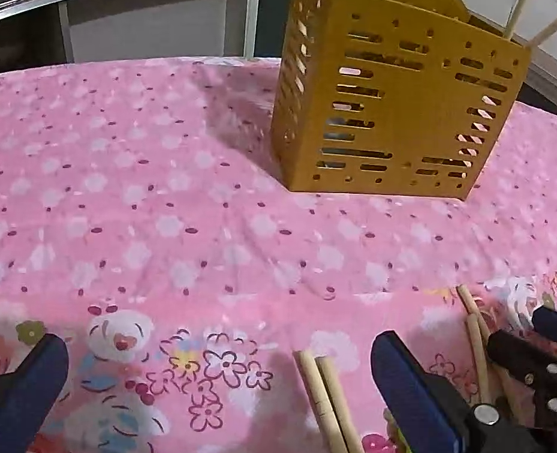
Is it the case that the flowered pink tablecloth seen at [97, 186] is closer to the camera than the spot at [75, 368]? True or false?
false
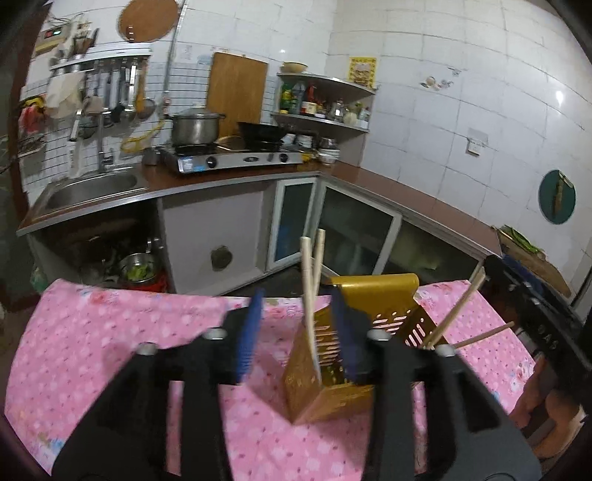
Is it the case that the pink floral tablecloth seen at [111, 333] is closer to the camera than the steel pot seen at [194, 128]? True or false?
true
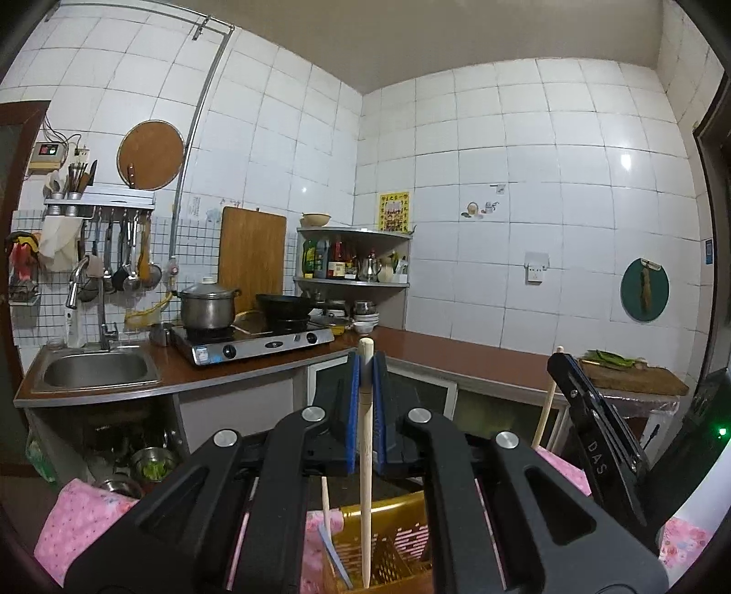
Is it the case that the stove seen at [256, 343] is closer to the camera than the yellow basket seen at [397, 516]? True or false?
false
